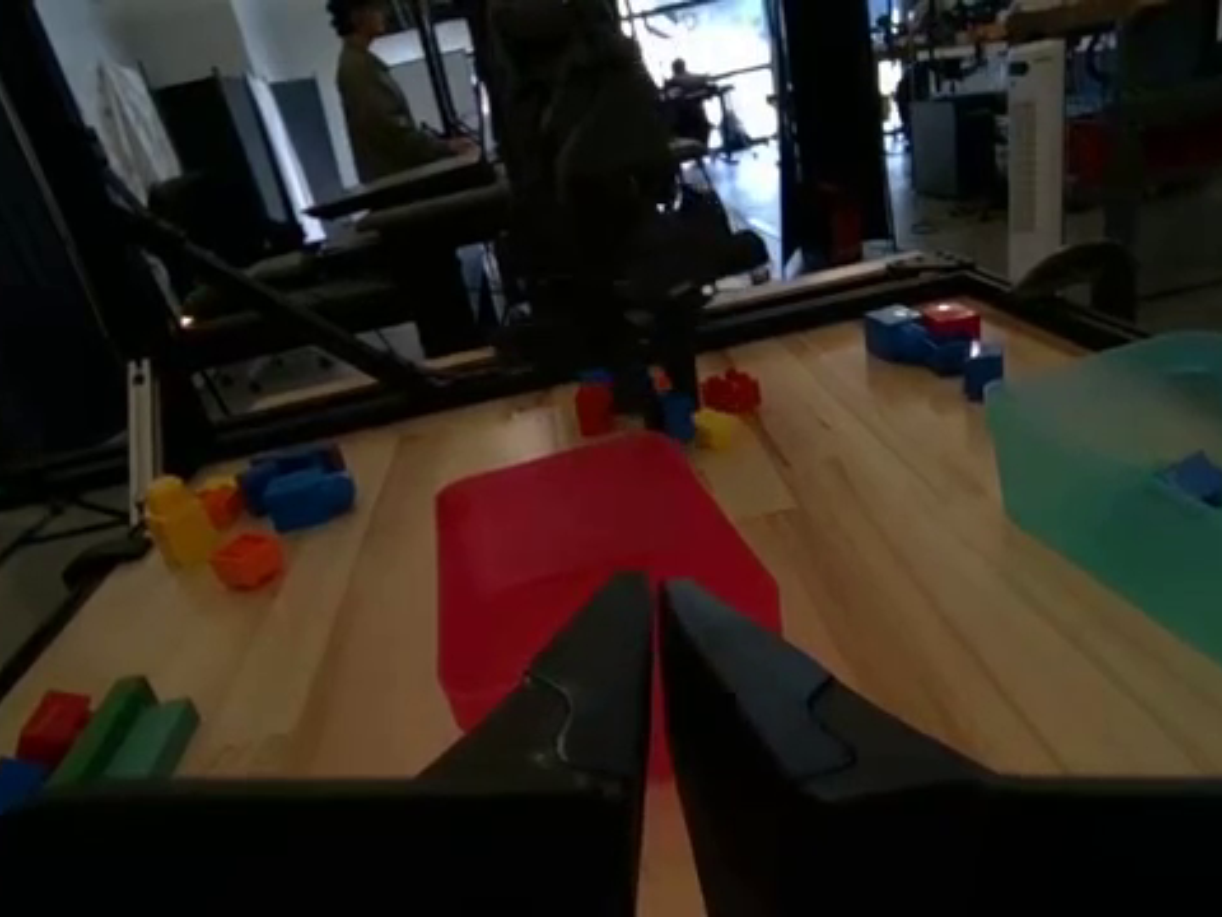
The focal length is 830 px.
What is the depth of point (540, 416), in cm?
70.1
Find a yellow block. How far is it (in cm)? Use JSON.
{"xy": [716, 424], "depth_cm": 57.7}
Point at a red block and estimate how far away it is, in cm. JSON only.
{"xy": [54, 724], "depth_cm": 38.1}
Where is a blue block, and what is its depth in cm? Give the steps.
Location: (309, 497)
Edge pixels: (268, 508), (354, 486)
Span in the image = sqrt((354 - 268)^2 + (508 - 486)^2) = 89 px
Physical span ≈ 6.2 cm
Distance from the camera = focal length * physical span / span in the image = 830 * 6.2 / 89 = 57.8 cm
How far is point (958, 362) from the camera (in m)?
0.594
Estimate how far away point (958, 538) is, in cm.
41.8
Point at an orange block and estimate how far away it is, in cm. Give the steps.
Location: (248, 564)
Edge pixels: (218, 576), (278, 547)
Span in the image = sqrt((278 - 218)^2 + (576 - 547)^2) = 67 px
Physical span ≈ 4.0 cm
Distance from the camera = focal length * physical span / span in the image = 830 * 4.0 / 67 = 49.6 cm
